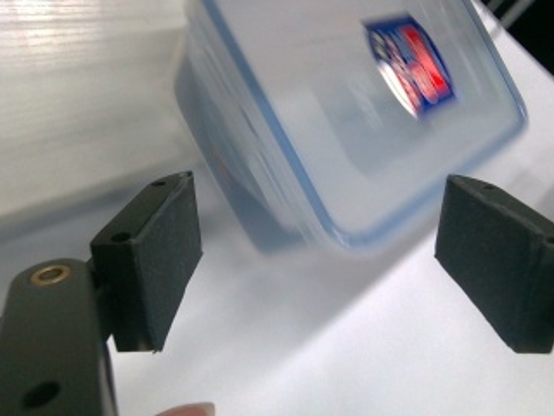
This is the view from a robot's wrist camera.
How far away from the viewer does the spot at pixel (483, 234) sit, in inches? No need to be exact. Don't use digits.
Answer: three inches
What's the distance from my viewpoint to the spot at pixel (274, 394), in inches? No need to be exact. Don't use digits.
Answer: six inches
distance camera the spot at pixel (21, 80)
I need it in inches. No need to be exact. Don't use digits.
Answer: seven inches
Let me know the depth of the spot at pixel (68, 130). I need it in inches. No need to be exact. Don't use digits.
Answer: seven inches
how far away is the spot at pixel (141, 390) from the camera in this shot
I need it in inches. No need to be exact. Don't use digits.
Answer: six inches
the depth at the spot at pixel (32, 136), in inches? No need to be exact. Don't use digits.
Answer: seven inches
